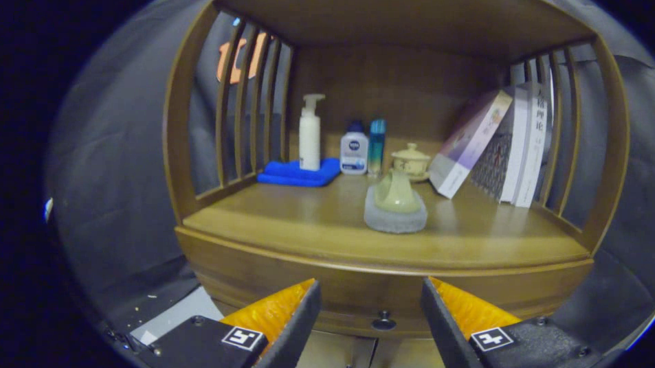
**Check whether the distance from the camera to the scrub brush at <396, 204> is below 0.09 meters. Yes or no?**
No

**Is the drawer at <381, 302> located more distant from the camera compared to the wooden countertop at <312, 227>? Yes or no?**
No

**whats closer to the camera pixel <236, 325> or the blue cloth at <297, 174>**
pixel <236, 325>

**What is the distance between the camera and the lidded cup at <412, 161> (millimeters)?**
393

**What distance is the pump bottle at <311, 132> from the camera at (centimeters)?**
43.6

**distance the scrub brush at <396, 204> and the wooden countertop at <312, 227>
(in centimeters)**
9.4

